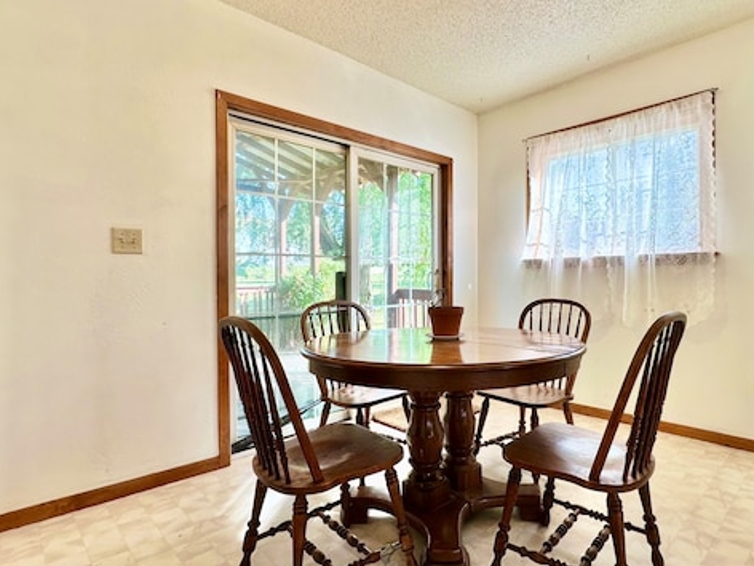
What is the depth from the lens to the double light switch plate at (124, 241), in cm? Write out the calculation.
Edge pixels: (109, 241), (142, 241)
Physical size parallel to the image plane ~ 14.9 cm
Size in pixels = 142 - 109 = 33 px
Focal length ~ 460 px
Distance = focal length * physical size / size in pixels = 460 * 14.9 / 33 = 207.7 cm
